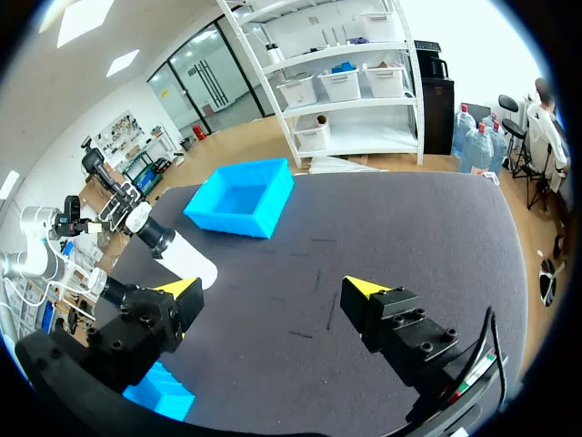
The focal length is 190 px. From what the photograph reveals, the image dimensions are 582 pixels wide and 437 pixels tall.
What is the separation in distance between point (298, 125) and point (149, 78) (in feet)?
15.261

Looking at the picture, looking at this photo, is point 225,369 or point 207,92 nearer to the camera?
point 225,369

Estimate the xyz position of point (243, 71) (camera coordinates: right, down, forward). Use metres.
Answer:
(-0.643, -2.468, 2.652)

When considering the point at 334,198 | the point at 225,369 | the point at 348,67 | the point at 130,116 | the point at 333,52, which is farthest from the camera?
the point at 130,116

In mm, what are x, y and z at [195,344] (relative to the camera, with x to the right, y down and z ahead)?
(-153, 238, 262)

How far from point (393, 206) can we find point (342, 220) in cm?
10.2

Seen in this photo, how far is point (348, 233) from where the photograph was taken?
0.312m

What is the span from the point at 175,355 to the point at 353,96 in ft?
5.038

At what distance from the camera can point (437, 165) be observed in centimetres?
109.2

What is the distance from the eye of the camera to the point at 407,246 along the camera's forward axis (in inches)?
9.87

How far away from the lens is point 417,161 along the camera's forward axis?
1.202m

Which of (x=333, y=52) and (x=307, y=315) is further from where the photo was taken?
(x=333, y=52)

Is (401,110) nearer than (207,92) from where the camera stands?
Yes

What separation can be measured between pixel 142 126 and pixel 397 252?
17.345 feet

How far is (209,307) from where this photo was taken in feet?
1.018

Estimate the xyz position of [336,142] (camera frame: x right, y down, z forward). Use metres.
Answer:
(0.497, -0.616, 1.558)

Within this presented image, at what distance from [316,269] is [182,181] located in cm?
316.6

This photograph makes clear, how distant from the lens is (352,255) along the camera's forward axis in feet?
0.932

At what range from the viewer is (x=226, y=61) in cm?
259.3

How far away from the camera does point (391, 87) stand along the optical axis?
2.975 feet

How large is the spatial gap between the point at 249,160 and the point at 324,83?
4.797 feet

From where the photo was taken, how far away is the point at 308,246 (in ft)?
1.075

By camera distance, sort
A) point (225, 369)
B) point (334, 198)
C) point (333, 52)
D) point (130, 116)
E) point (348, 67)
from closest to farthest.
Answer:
point (225, 369), point (334, 198), point (333, 52), point (348, 67), point (130, 116)
